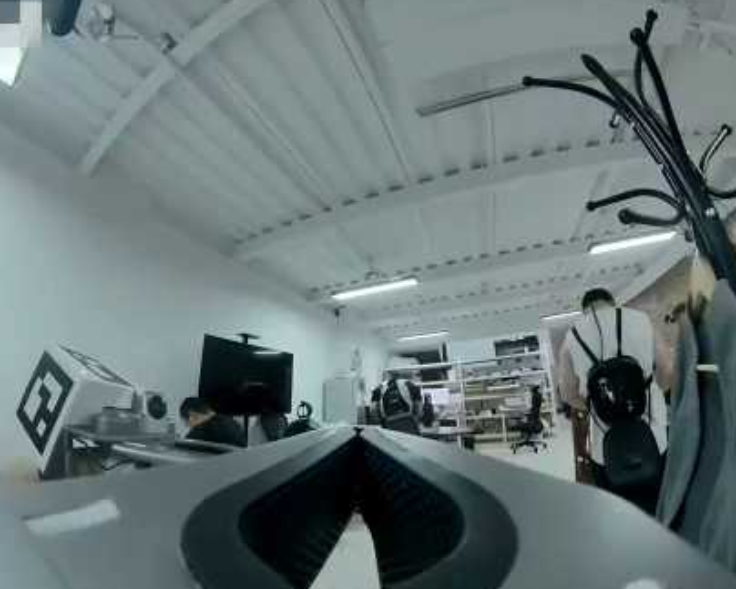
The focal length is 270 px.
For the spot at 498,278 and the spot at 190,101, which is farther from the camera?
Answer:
spot at 498,278
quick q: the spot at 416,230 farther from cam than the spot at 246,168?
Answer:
yes
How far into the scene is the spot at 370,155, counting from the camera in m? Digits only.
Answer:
2.04
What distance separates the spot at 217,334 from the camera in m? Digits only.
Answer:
2.72
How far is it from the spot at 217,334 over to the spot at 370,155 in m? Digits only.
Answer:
2.34
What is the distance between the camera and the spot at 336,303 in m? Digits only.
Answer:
4.54
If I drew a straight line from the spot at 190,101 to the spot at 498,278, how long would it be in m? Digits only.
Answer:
4.29
